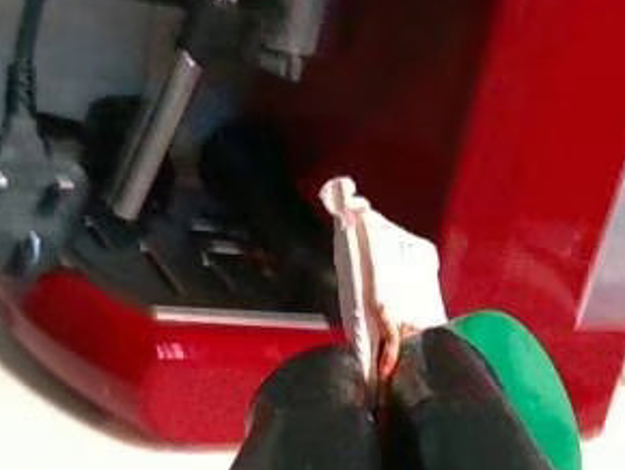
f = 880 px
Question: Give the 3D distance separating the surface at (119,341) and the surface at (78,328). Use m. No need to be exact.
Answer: 0.02 m

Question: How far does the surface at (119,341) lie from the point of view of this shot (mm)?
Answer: 285 mm

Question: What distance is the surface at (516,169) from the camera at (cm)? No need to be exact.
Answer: 31 cm

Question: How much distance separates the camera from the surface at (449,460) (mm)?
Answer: 66 mm

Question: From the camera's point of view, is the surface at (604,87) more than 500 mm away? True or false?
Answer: false

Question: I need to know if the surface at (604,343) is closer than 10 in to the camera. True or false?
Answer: false

